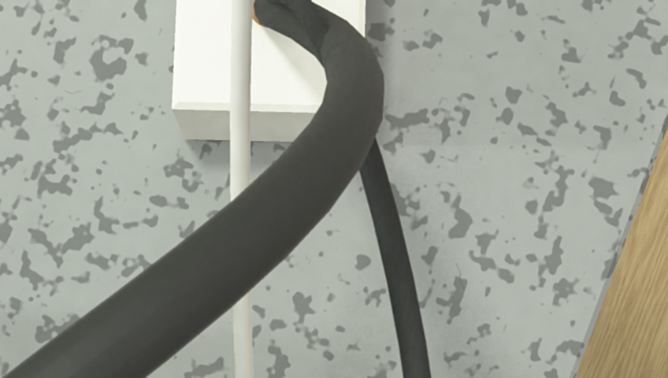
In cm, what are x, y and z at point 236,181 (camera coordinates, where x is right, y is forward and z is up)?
(-2.4, 40.1, 0.2)

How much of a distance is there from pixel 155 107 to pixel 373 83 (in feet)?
0.77

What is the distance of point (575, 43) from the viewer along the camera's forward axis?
56.2 cm

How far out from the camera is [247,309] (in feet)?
1.41

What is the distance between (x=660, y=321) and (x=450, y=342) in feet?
2.25

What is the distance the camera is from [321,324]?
1.785ft

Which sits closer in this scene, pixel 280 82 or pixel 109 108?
pixel 280 82

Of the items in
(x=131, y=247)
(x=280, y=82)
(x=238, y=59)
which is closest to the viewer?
(x=238, y=59)

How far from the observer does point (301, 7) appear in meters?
0.42

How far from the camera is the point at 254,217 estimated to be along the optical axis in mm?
256

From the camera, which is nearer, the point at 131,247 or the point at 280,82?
the point at 280,82

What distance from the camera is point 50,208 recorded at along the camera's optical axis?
0.55m

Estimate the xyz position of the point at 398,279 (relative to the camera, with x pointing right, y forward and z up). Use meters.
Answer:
(0.014, 0.344, -0.019)

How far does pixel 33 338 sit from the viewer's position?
54.3cm

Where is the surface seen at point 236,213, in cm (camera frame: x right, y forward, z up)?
(-1.5, 25.6, -0.4)

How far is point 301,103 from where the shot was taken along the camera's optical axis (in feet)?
1.67

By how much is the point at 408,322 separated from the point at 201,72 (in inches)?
7.56

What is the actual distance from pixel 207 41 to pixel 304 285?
9.0 cm

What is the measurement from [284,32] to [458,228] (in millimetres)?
111

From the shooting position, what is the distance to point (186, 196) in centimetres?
55.2

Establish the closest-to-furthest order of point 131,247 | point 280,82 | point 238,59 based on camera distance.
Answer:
point 238,59 < point 280,82 < point 131,247

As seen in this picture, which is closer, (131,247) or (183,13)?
(183,13)

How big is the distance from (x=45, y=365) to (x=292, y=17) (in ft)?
0.79
